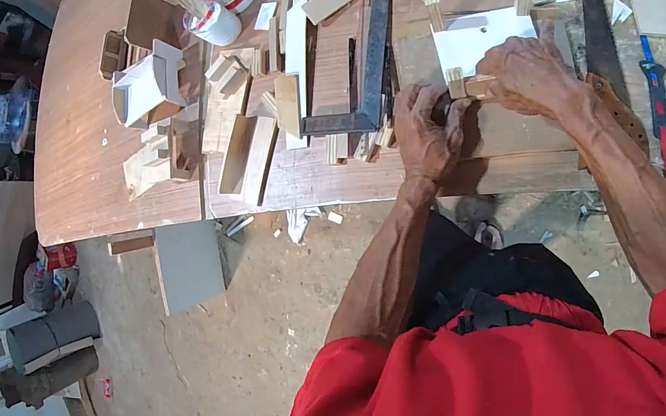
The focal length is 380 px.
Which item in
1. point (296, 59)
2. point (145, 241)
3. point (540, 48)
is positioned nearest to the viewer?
point (540, 48)

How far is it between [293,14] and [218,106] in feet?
0.635

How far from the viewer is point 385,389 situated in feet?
0.811

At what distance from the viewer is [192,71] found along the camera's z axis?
2.137 ft

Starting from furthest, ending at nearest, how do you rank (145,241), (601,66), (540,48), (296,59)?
(145,241) > (296,59) > (601,66) > (540,48)

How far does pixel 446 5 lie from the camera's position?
48.3cm

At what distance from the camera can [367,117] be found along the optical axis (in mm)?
508

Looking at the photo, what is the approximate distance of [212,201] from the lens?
2.106 feet

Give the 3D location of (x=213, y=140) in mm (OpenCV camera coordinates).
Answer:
(-207, -116, 621)

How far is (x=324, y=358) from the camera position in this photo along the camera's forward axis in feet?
1.094

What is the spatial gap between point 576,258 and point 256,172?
1063 millimetres

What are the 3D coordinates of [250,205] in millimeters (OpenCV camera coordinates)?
(-132, -6, 599)

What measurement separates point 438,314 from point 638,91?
0.422m

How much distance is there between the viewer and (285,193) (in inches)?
22.87

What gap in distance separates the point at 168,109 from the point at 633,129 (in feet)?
2.561

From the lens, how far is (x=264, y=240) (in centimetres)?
148.8

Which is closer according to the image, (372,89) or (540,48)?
(540,48)

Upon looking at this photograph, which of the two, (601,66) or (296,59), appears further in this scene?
(296,59)

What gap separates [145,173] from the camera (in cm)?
69.3

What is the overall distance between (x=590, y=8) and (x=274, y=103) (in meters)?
0.486

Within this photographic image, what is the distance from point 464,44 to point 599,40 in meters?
0.195

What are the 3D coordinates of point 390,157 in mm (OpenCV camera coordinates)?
(80, -72, 529)
